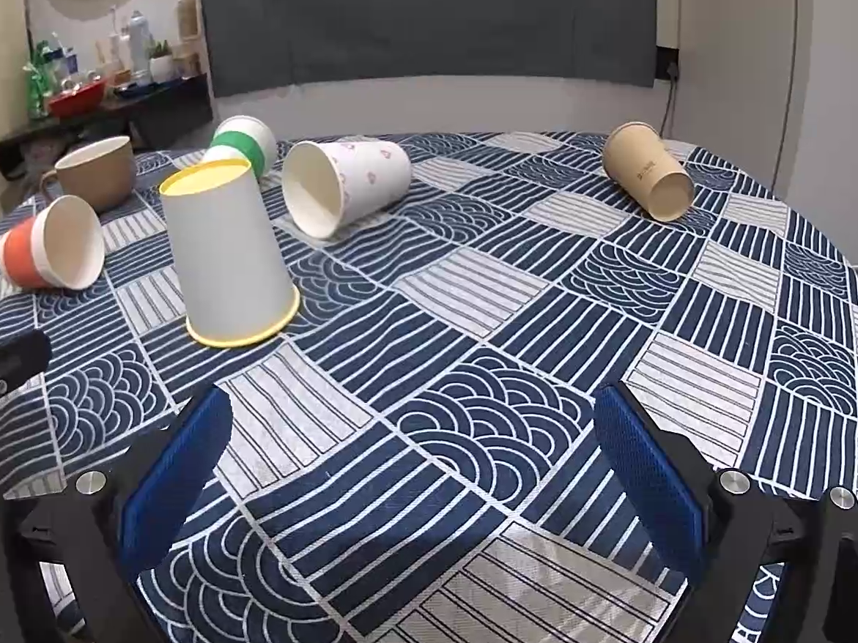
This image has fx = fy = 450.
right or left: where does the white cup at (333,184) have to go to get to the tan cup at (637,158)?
right

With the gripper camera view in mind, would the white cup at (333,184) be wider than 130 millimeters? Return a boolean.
false

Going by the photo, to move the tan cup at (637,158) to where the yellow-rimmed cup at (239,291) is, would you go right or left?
left

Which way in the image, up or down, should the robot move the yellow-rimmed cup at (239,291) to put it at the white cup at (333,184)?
up

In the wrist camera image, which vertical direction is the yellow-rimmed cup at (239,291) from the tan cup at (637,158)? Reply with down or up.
down

